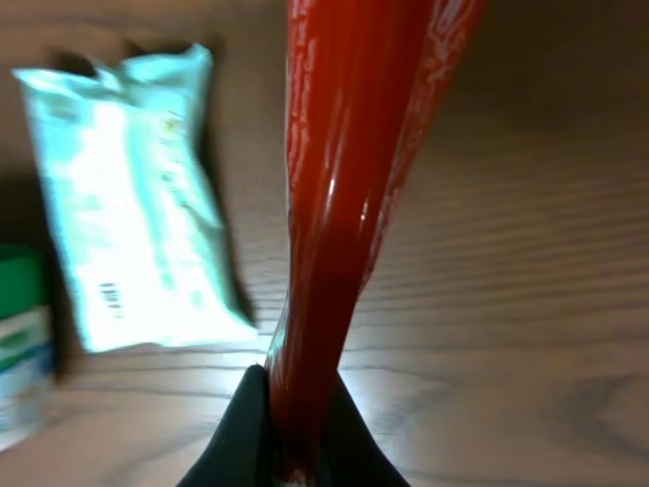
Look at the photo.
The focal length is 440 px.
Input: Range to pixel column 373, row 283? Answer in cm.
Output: Roughly 20.3 cm.
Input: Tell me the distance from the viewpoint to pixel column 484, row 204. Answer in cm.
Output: Roughly 19.6 cm.
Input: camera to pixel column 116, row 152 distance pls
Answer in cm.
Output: Roughly 17.1 cm.
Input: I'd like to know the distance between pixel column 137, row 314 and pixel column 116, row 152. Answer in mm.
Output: Roughly 73 mm.
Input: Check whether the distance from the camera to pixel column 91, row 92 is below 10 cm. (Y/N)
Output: N.
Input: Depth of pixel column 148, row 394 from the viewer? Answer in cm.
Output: Roughly 21.9 cm.
